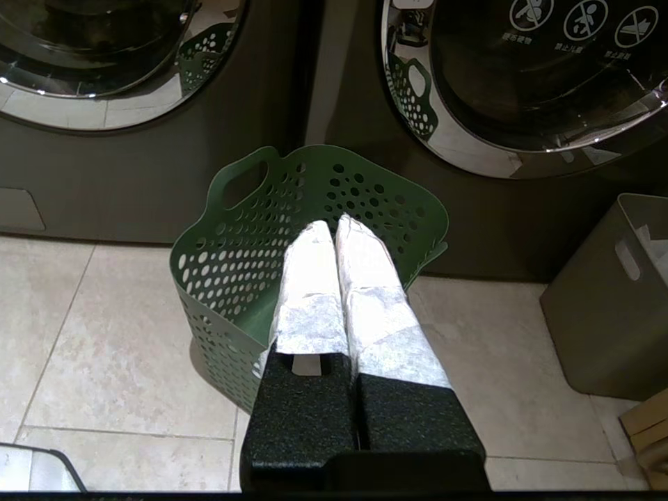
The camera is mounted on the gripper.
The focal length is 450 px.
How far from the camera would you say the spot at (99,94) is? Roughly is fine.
The depth is 655 millimeters.
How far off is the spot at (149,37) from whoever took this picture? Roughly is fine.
The camera is 612 millimeters from the spot at (149,37).
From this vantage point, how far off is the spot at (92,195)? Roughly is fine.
The camera is 800 millimeters from the spot at (92,195).
